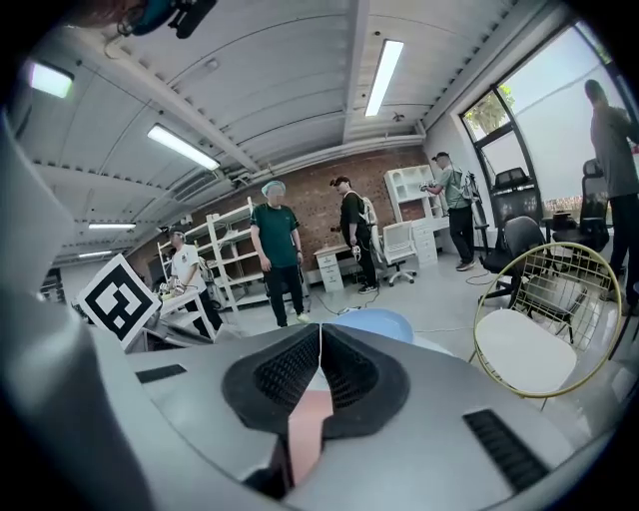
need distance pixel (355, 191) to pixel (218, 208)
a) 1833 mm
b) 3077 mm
b
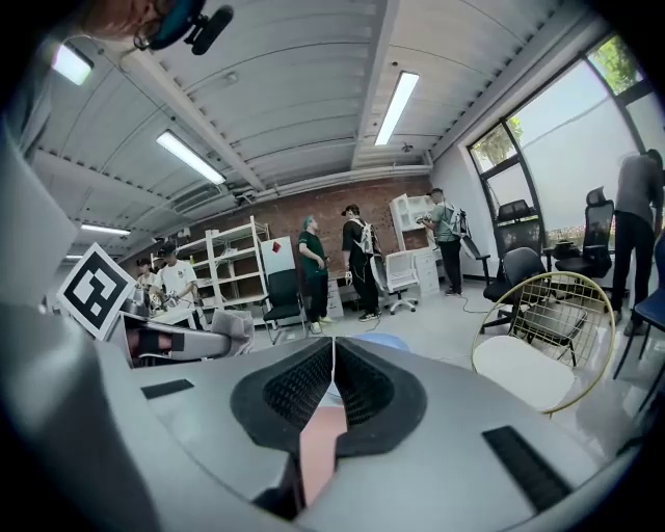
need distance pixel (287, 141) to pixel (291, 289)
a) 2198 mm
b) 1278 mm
a
